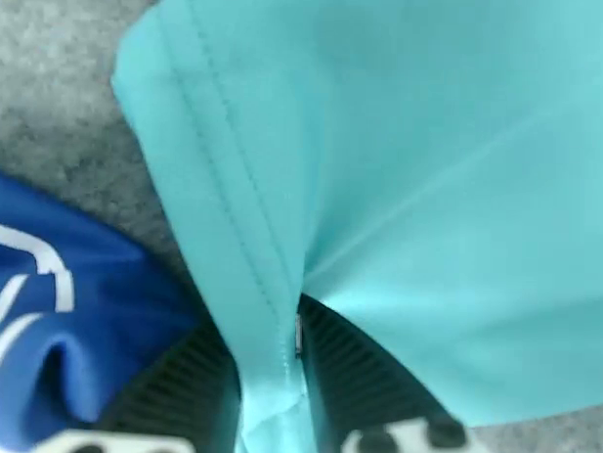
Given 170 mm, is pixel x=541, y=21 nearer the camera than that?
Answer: yes
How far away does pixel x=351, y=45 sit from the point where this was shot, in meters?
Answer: 0.101 m
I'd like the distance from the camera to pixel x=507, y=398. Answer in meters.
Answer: 0.158 m
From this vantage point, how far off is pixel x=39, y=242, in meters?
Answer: 0.111 m
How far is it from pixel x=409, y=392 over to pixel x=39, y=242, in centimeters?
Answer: 9.5 cm
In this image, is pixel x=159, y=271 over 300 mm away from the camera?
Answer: no
